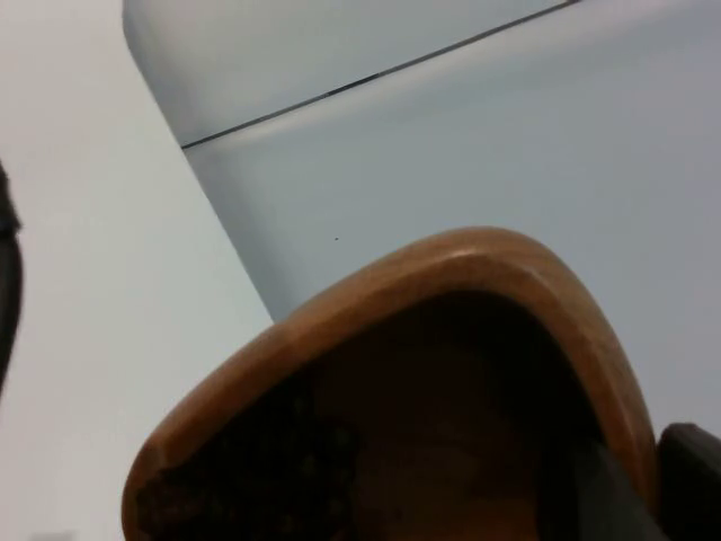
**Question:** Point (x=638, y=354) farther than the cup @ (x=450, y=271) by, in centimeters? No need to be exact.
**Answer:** 42 cm

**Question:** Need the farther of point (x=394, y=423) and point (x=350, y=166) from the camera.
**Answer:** Point (x=350, y=166)

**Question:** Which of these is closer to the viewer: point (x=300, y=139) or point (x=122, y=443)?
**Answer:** Point (x=122, y=443)

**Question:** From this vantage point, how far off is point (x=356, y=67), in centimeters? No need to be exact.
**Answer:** 49 cm

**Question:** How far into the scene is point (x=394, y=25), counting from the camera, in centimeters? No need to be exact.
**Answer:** 46 cm

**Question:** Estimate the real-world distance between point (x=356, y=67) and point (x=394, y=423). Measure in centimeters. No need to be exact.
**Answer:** 41 cm

